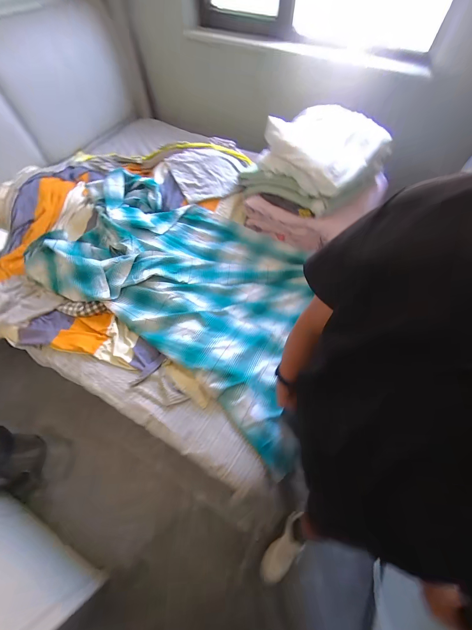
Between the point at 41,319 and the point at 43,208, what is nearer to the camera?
the point at 41,319

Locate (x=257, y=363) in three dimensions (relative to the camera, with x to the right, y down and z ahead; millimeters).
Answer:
(80, 178, 926)

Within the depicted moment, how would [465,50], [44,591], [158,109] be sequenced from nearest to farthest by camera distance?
[44,591] < [465,50] < [158,109]

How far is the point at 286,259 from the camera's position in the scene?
1.17 m

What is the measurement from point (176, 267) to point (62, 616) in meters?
1.17

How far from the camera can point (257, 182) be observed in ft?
3.65

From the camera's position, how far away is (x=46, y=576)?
80.4cm

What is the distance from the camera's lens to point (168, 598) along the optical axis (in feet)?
3.15

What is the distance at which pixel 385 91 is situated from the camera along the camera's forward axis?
1117 mm

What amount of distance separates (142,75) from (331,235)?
56.38 inches

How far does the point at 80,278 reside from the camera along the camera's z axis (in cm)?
101.3

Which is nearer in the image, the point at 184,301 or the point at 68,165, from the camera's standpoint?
the point at 184,301

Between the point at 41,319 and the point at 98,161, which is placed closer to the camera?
the point at 41,319

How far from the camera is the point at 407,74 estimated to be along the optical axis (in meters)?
1.08

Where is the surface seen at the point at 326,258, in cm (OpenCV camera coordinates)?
(13.4, -8.5, 37.5)

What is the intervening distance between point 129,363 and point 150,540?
79.0 cm

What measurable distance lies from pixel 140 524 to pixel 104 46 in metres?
2.20

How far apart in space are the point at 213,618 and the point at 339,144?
189.8cm

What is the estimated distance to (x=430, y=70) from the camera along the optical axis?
3.614 feet

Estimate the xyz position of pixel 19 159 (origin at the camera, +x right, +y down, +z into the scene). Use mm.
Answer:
(-1170, -840, 1362)

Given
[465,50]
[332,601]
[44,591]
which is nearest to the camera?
[44,591]

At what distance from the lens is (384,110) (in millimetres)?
1192

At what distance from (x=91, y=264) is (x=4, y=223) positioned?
0.59 metres
